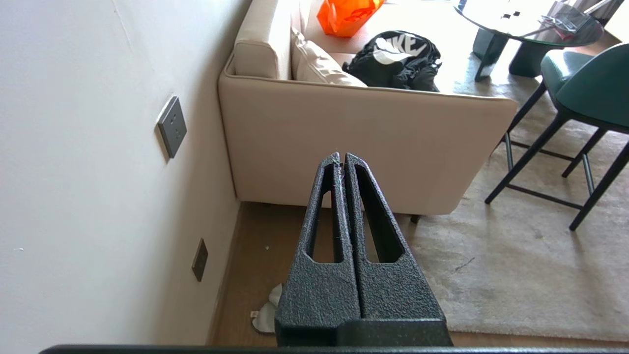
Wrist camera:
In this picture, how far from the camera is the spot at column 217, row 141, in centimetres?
92.5 cm

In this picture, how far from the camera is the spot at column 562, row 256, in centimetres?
134.2 cm

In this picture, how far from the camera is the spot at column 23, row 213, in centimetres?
29.4 cm

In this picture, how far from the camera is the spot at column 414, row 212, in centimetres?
125.1 cm

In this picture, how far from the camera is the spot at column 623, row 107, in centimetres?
102.9 cm

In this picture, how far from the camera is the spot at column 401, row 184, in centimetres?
112.7 cm

